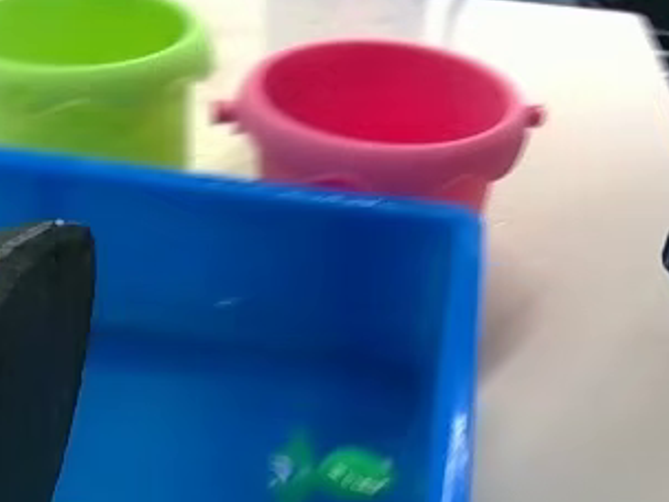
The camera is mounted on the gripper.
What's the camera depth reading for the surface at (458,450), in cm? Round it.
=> The z-distance from the camera to the surface at (458,450) is 21 centimetres.
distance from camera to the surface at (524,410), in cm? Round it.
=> Looking through the camera, the surface at (524,410) is about 32 centimetres away.
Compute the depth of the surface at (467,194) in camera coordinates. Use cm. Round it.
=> Looking through the camera, the surface at (467,194) is about 32 centimetres away.
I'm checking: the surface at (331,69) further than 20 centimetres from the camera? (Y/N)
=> Y
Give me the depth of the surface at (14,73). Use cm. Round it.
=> The surface at (14,73) appears at a camera distance of 34 centimetres.
